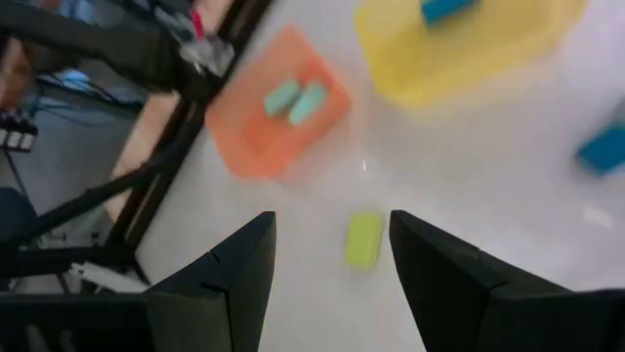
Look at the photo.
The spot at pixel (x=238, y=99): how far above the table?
4.3 cm
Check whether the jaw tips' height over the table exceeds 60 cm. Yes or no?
no
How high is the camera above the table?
37.7 cm
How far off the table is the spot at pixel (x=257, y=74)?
4.8 cm
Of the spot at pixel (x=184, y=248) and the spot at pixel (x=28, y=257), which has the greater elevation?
the spot at pixel (x=28, y=257)
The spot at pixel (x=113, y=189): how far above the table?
9.6 cm
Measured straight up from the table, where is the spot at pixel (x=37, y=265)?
15.3 cm
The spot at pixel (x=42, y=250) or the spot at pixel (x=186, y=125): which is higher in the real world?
the spot at pixel (x=42, y=250)
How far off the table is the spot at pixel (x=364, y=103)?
0.0 cm
